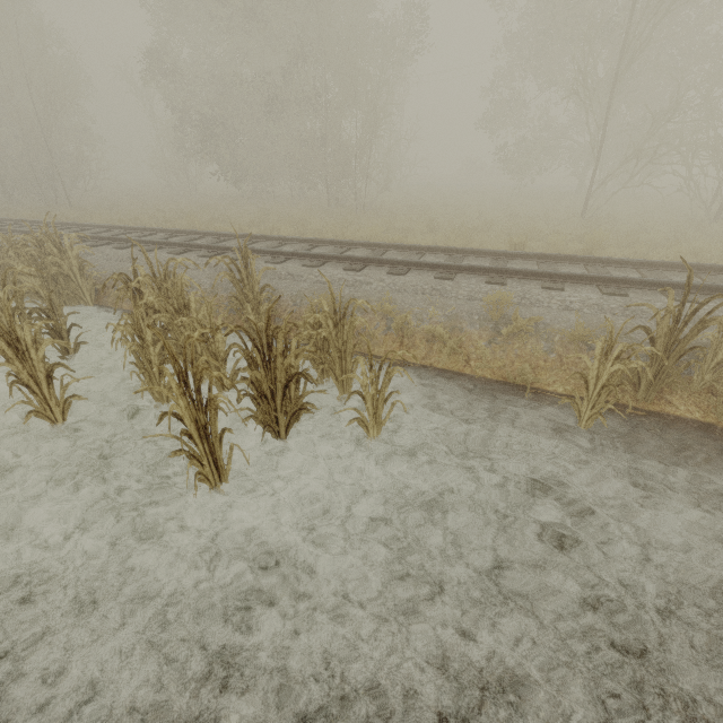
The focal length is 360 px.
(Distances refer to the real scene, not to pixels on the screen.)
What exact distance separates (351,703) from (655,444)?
4126 mm

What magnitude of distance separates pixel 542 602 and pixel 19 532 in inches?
185

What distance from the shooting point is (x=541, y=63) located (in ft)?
65.2

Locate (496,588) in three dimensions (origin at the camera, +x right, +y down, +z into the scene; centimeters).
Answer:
(109, 182, 291)

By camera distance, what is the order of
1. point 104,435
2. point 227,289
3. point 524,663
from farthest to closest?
point 227,289, point 104,435, point 524,663

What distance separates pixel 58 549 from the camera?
10.7 feet

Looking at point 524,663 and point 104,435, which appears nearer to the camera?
point 524,663

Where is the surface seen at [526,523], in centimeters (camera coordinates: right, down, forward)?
(156, 152, 340)

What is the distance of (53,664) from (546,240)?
1378 centimetres

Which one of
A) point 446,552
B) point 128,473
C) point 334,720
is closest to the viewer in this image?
point 334,720

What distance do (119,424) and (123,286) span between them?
2.00 meters

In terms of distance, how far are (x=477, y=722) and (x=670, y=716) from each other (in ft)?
3.92

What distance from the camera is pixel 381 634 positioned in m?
2.64

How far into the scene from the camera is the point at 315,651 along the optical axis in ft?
8.41

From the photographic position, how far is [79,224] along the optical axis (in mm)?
12828

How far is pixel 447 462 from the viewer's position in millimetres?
4066

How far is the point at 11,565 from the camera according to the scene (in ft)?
10.3

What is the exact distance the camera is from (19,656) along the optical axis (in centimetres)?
255

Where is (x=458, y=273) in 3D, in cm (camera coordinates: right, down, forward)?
(203, -184, 759)

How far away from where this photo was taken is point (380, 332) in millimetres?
6203

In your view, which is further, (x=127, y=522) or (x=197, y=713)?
(x=127, y=522)

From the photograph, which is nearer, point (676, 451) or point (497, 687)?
point (497, 687)

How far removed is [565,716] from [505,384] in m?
3.61
